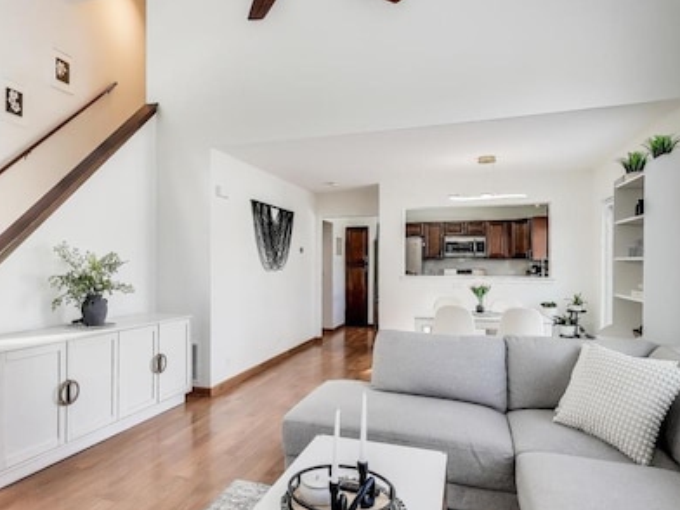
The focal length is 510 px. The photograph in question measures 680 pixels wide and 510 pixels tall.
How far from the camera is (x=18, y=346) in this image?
2778 mm

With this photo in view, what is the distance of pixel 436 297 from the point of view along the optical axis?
21.3 feet

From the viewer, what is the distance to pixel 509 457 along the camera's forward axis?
2526 millimetres

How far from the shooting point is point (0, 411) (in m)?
2.65

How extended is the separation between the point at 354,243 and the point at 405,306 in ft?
11.3

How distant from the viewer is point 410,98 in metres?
4.02

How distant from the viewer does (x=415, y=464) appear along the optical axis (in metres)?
2.22

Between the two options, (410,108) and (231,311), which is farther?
(231,311)

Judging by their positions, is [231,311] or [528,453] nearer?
[528,453]

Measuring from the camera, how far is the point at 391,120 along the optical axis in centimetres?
408

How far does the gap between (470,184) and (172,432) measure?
14.5ft

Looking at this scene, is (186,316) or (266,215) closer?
(186,316)

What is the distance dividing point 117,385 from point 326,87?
2.84m

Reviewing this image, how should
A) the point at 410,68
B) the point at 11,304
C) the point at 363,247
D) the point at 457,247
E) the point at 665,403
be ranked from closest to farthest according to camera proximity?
the point at 665,403 → the point at 11,304 → the point at 410,68 → the point at 457,247 → the point at 363,247

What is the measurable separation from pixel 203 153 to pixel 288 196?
201cm

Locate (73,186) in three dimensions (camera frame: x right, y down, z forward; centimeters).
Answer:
(-210, -54, 377)

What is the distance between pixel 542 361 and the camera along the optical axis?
3.18 m

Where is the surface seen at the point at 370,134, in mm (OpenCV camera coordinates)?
(230, -991, 4217)

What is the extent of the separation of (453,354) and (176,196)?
9.78 ft

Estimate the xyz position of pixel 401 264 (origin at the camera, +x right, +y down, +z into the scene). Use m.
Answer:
(0.73, 0.11, 6.56)

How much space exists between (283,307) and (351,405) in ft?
11.9

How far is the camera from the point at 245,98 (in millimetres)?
4466

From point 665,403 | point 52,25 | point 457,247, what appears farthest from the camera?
point 457,247
